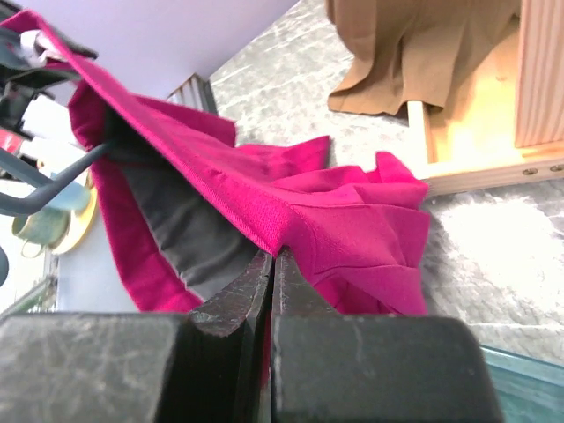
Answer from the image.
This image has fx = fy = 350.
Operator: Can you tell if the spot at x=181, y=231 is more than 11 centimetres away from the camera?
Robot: yes
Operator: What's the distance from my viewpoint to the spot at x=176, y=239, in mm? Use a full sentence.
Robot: From the viewpoint of this photo, the spot at x=176, y=239 is 239 millimetres away.
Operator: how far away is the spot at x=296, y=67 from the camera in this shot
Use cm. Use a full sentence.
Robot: From where the picture was taken, the spot at x=296, y=67 is about 62.0 centimetres away.
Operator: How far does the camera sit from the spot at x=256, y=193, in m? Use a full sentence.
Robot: In this image, the depth of the spot at x=256, y=193 is roughly 0.150 metres.
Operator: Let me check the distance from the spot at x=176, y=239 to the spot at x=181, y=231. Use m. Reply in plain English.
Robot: Straight-line distance, the spot at x=176, y=239 to the spot at x=181, y=231: 0.006 metres.
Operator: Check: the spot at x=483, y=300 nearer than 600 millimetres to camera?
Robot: yes
